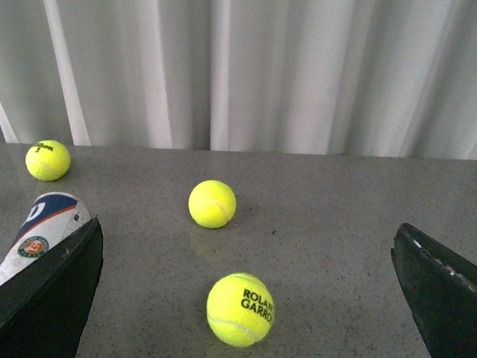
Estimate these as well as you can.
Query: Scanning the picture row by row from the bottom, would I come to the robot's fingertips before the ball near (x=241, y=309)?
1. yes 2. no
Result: 2. no
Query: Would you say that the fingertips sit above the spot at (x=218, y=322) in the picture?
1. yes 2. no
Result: 1. yes
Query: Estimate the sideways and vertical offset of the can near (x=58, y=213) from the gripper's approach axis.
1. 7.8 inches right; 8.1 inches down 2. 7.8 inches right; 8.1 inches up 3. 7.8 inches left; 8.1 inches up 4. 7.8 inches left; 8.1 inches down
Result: 4. 7.8 inches left; 8.1 inches down
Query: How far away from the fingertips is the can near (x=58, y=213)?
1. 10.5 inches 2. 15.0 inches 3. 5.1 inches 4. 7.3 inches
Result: 2. 15.0 inches
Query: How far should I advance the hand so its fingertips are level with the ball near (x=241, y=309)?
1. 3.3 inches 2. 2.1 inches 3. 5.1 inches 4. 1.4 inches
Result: 3. 5.1 inches
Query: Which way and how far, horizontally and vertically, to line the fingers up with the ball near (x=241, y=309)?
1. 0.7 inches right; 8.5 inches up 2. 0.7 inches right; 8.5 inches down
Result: 2. 0.7 inches right; 8.5 inches down
